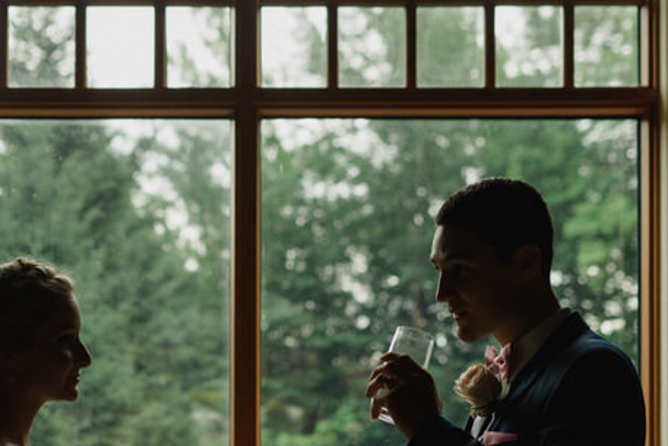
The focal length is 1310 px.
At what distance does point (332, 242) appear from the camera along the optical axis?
3.46m

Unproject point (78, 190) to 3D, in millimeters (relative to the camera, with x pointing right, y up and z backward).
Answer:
(-675, 84, -3414)

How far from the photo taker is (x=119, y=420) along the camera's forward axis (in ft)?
11.2

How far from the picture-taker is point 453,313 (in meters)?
2.38

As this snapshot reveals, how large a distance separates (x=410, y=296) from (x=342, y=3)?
2.62ft

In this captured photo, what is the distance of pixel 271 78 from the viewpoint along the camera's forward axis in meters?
3.47

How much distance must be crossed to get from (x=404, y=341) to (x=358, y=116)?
1127 mm

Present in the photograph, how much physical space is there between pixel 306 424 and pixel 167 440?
365 mm

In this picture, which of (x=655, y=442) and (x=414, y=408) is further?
(x=655, y=442)

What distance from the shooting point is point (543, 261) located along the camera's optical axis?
236cm

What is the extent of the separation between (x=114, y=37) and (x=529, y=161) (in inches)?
45.4

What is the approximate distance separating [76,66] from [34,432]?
3.14 ft

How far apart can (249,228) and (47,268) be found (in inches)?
42.4

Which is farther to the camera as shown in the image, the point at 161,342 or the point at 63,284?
the point at 161,342

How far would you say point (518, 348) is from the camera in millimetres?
2374

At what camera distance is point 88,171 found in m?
3.42

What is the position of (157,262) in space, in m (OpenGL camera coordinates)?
(-0.47, -0.10, -3.44)

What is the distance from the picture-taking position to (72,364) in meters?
2.40

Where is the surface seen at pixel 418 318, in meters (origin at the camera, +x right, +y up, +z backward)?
(0.22, -0.25, -3.47)

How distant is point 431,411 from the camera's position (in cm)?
221
